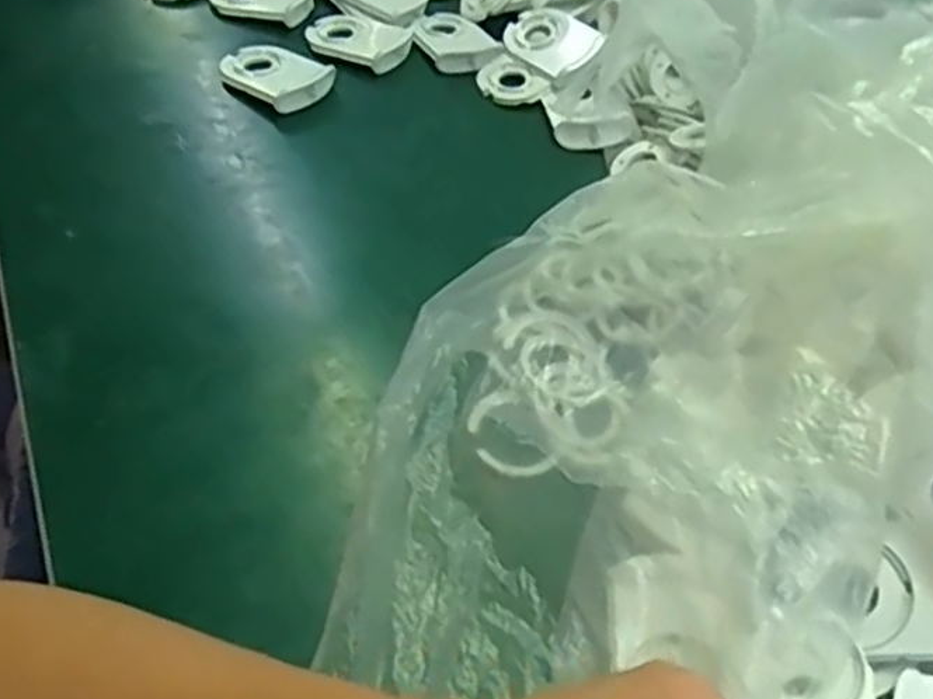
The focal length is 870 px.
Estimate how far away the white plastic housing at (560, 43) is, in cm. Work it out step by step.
Endpoints: (511, 22), (583, 65)
True size ≈ 6.6 cm
Size in pixels = sqrt((583 - 511)^2 + (65 - 22)^2) = 84 px
Depth = focal length * true size / size in pixels = 870 * 6.6 / 84 = 68.4 cm
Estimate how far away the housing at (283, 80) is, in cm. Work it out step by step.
Endpoints: (222, 59), (326, 96)
True size ≈ 8.1 cm
Size in pixels = sqrt((326 - 222)^2 + (96 - 59)^2) = 110 px
Depth = focal length * true size / size in pixels = 870 * 8.1 / 110 = 64.1 cm
